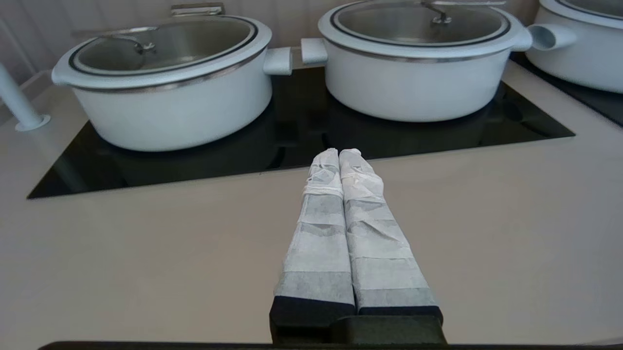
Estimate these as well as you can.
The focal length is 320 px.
The surface at (597, 335) or the surface at (147, 64), farther from camera? Tell me briefly.
Probably the surface at (147, 64).
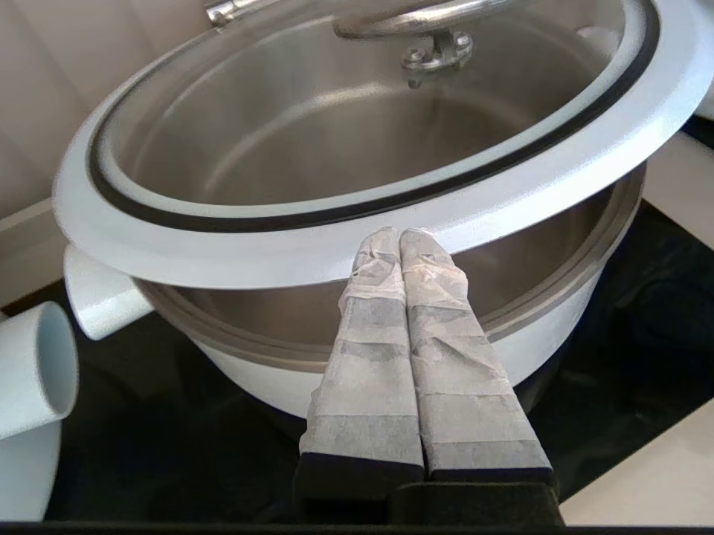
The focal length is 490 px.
The surface at (602, 248) or the surface at (156, 116), farther from camera? Tell me briefly.
Probably the surface at (156, 116).
